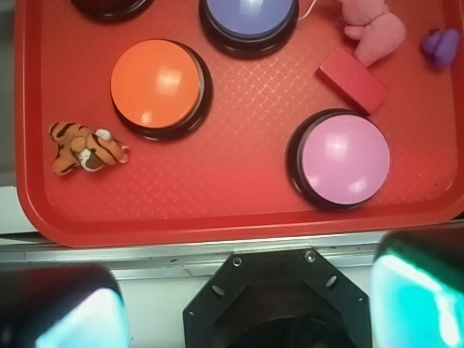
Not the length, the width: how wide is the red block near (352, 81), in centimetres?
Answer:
That'd be about 3.1 cm.
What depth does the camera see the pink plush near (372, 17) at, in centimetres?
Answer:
The camera is 25.8 cm from the pink plush near (372, 17).
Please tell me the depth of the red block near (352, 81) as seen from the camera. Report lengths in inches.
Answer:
10.8 in, roughly.
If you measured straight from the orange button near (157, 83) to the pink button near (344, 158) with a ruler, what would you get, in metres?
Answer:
About 0.154 m apart.
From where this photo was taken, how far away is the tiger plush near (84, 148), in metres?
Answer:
Its depth is about 0.253 m.
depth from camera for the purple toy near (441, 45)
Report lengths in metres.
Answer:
I'd say 0.271 m.
